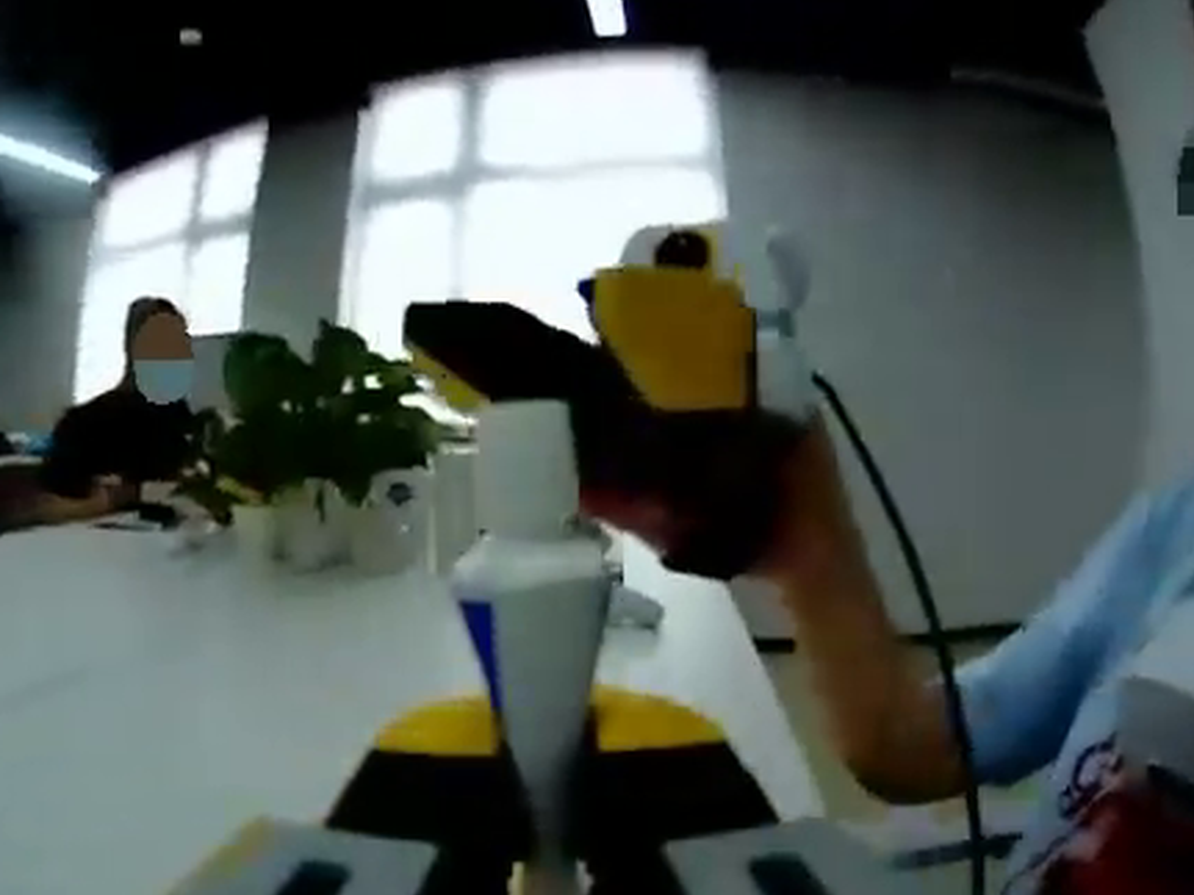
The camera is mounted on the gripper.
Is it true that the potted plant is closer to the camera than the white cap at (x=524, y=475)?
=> no
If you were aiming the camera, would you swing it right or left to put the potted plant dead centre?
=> left
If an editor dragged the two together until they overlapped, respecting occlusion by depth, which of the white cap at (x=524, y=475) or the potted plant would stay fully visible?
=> the white cap
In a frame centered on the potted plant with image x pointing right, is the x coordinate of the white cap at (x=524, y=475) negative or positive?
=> positive
